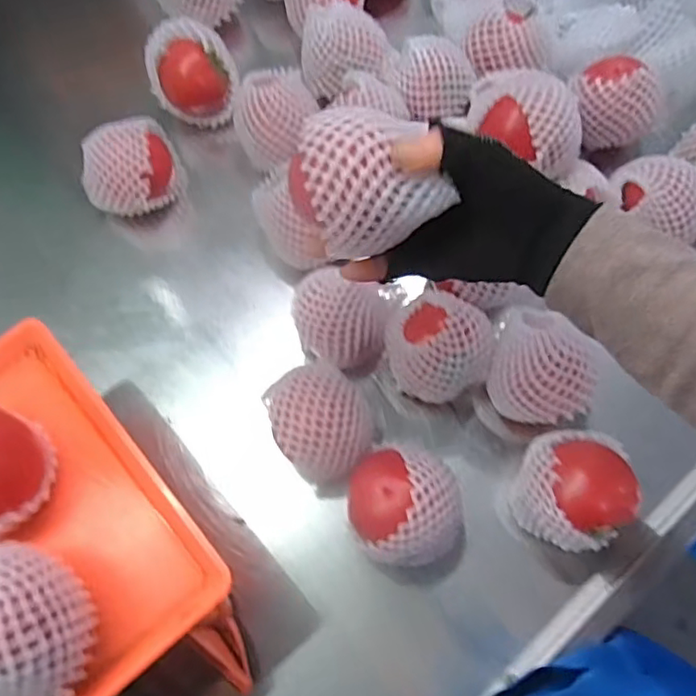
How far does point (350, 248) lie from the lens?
1.160 ft

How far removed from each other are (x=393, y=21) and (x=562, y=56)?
0.200m

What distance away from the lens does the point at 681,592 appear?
3.966 feet

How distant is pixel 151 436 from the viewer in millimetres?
535

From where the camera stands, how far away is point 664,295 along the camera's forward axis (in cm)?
33.0

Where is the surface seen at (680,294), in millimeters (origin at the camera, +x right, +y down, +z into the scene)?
(173, -28, 327)

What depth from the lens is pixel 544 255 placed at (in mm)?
369

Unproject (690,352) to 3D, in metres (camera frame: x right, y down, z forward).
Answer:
(0.177, 0.002, 0.325)

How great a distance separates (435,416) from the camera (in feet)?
1.748

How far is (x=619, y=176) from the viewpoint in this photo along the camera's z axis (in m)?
0.528

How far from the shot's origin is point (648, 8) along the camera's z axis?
2.026ft

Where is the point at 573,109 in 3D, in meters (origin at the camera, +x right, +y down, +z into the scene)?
(0.173, -0.183, 0.487)

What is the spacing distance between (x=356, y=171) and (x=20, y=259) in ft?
1.419

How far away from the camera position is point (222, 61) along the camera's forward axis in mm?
590

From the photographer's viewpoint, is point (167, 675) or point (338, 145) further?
point (167, 675)

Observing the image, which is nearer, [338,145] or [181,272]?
[338,145]

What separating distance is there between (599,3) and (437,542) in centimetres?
54.0

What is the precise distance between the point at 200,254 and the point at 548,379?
13.22 inches

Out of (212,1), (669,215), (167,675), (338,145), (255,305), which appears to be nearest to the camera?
(338,145)

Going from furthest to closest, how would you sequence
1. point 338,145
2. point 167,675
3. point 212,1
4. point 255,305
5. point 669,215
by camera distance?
point 212,1 → point 255,305 → point 669,215 → point 167,675 → point 338,145

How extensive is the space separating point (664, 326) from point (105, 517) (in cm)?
37.0

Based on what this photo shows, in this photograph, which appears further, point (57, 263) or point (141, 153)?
point (57, 263)

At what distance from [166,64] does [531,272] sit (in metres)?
0.416
